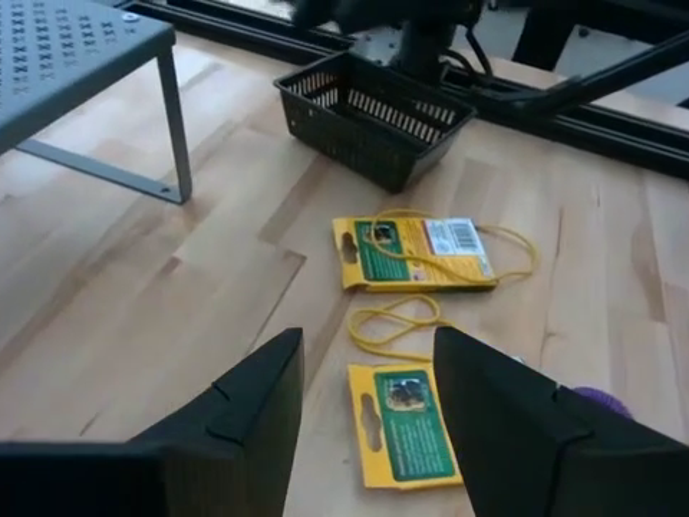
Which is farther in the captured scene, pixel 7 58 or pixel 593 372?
pixel 593 372

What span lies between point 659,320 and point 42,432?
1.348 ft

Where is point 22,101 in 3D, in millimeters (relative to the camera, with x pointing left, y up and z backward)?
(145, 71, -203)

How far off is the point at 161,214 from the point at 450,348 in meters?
0.310

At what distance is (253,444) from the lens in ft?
0.198

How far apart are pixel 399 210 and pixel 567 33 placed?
56.8 centimetres

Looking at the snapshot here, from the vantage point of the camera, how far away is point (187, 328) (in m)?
0.290

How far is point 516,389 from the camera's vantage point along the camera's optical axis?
74 millimetres

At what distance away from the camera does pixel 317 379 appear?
279 millimetres

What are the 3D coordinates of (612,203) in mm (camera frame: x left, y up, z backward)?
(-252, 52, -443)

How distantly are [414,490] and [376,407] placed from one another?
46 millimetres

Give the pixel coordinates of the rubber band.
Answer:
(396, 322)

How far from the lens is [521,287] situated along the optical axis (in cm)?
35.4

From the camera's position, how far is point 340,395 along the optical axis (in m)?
0.274

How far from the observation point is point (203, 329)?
29.1 cm

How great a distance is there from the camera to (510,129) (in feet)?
1.677

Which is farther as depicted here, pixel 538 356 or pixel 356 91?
pixel 356 91

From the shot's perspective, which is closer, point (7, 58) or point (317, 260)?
point (7, 58)
